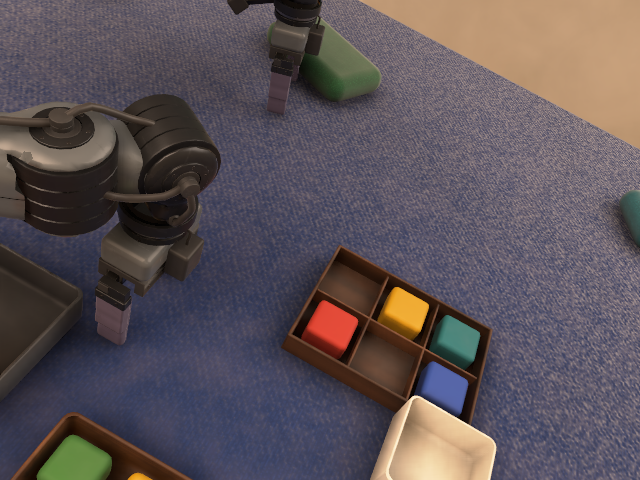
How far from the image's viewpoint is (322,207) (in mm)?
810

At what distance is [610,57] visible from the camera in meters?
2.466

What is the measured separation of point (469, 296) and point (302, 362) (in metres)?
0.276

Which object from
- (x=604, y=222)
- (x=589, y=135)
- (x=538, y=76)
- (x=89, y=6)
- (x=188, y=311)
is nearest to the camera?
(x=188, y=311)

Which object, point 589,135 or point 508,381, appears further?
point 589,135

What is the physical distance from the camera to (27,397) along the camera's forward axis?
0.523 meters

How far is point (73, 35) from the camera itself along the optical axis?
2.891 ft

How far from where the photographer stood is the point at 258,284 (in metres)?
0.688

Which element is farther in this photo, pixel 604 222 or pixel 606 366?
pixel 604 222

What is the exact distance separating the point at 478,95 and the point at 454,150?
0.227m

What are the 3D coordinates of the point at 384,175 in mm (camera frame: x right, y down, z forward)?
(101, -101, 902)

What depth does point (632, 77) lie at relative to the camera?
8.142ft

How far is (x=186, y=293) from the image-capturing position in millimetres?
648

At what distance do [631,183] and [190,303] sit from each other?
92.4 cm

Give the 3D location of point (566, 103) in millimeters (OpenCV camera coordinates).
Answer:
(1134, -628, 2654)

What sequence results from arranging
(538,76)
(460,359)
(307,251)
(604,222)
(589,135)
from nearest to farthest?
1. (460,359)
2. (307,251)
3. (604,222)
4. (589,135)
5. (538,76)

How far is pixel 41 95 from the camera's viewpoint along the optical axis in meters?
0.777

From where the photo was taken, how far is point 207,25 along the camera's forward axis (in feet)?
3.343

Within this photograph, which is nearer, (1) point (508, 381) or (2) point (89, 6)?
(1) point (508, 381)

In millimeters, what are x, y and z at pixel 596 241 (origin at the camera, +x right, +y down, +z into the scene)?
(465, 3, 970)

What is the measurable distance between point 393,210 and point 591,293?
32.9 centimetres

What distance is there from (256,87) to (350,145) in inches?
7.20

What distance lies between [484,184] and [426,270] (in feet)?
0.852
